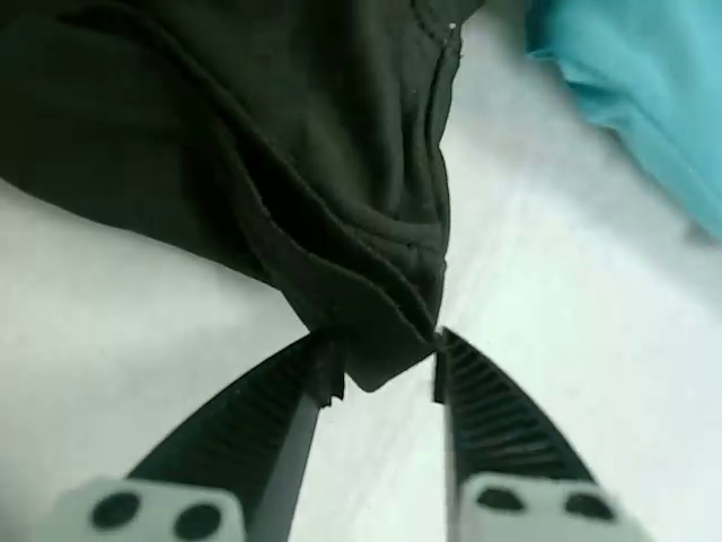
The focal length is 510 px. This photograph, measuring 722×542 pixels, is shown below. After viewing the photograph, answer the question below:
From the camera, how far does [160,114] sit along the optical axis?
11.3 cm

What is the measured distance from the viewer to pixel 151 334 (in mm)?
134

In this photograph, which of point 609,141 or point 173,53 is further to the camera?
point 609,141

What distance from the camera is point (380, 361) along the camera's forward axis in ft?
0.430

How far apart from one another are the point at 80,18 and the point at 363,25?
0.196 ft

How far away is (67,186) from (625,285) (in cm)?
15.1

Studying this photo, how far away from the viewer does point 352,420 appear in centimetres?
14.9

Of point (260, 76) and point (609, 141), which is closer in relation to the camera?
point (260, 76)

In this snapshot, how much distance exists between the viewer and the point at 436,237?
0.126 meters

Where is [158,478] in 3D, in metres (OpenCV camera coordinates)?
(-0.034, 0.032, 0.080)

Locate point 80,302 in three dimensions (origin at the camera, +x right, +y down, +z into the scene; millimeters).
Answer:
(-74, 8, 129)

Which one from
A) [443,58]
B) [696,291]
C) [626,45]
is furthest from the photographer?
[696,291]

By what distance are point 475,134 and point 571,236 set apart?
0.041 metres

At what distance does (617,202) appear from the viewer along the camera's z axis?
144 mm

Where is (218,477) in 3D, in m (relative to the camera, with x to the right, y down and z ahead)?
(-0.025, 0.033, 0.082)

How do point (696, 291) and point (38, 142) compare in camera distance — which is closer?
point (38, 142)

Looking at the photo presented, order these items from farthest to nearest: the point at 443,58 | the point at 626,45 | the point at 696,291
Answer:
1. the point at 696,291
2. the point at 443,58
3. the point at 626,45

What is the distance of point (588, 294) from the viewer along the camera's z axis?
15.0 cm

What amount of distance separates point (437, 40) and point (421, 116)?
1.8cm

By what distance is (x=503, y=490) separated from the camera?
0.249ft

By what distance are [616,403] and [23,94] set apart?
179 millimetres

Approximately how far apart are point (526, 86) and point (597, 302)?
6.6 cm

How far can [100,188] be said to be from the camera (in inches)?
4.61
